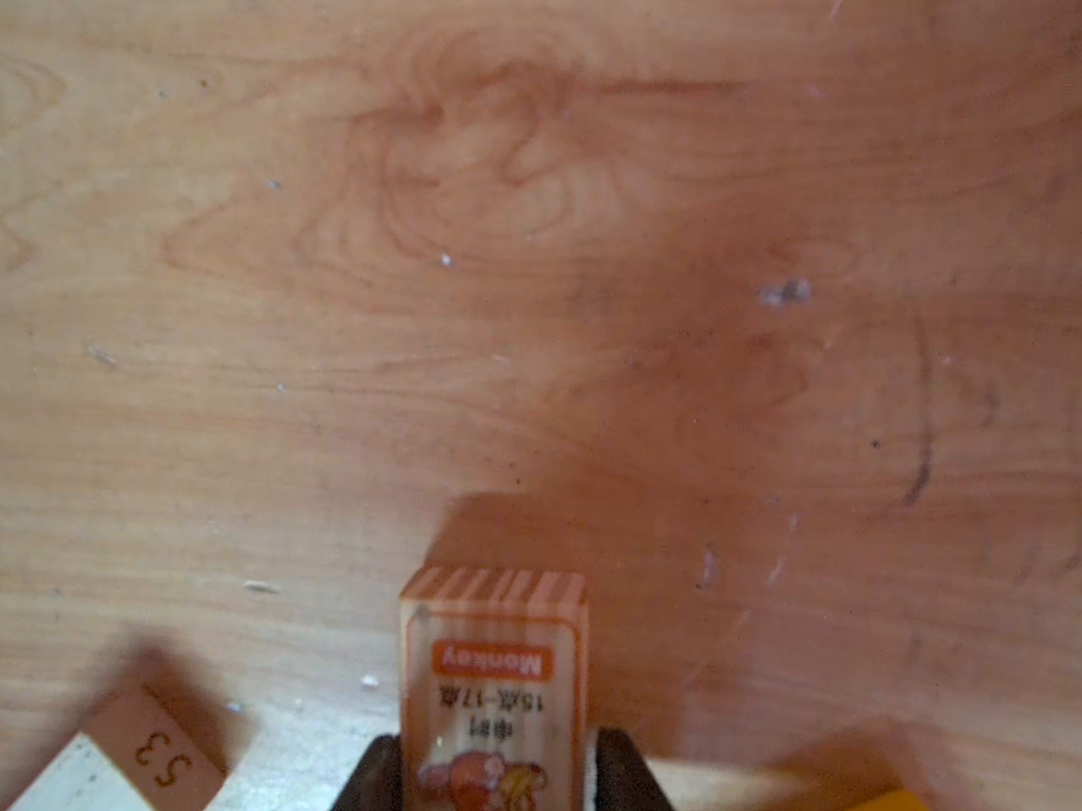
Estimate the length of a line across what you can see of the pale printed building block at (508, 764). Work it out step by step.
Actual size ≈ 2.8 cm
Edges: (405, 764), (583, 764)
Size in pixels = 583 − 405 = 178 px
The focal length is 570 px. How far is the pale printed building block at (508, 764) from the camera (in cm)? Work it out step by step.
Distance from the camera = focal length × actual size ÷ size in pixels = 570 × 2.8 ÷ 178 = 9.0 cm
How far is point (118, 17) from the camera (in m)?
0.099
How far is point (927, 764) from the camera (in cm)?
9.6
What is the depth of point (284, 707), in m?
0.109
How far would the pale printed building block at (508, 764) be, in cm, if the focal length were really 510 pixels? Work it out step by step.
Distance from the camera = focal length × actual size ÷ size in pixels = 510 × 2.8 ÷ 178 = 8.0 cm
